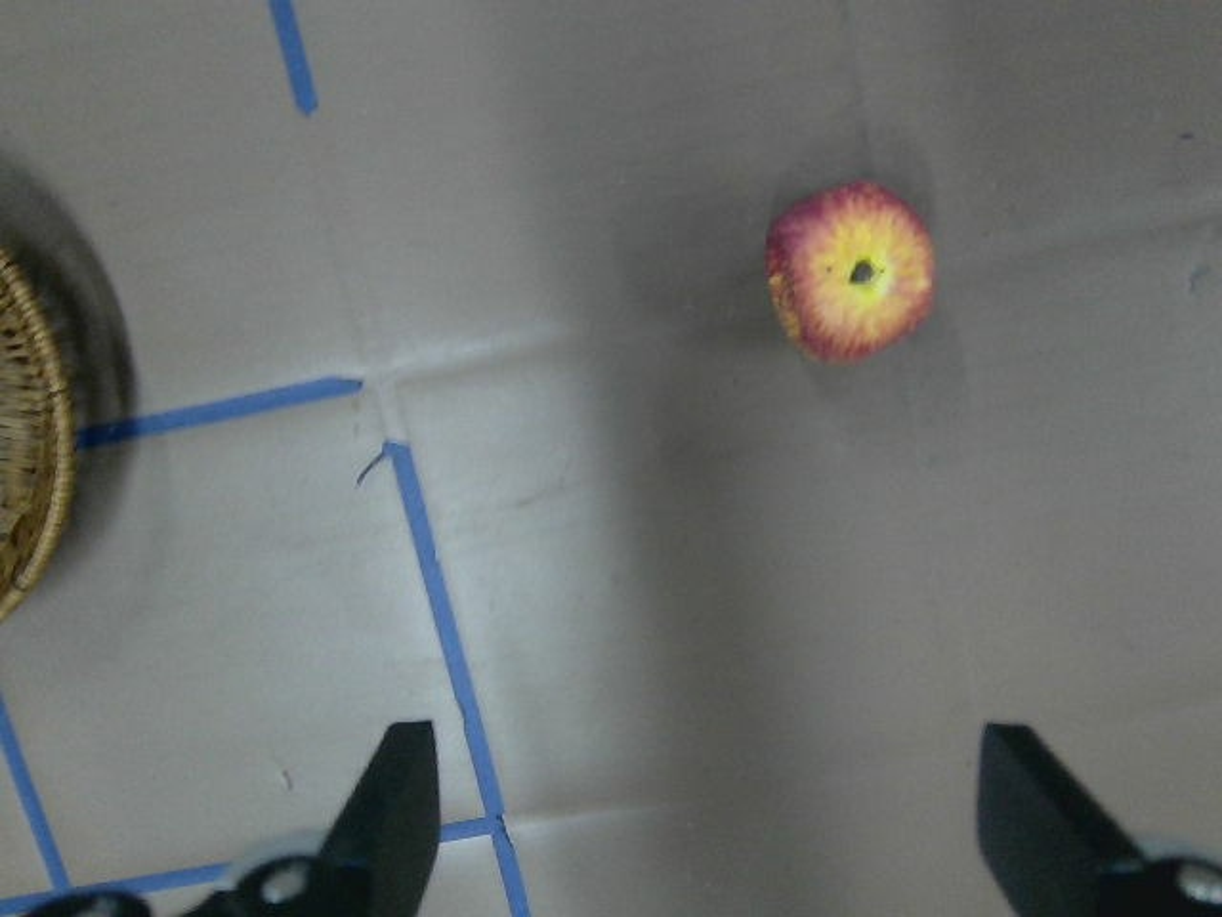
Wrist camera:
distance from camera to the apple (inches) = 13
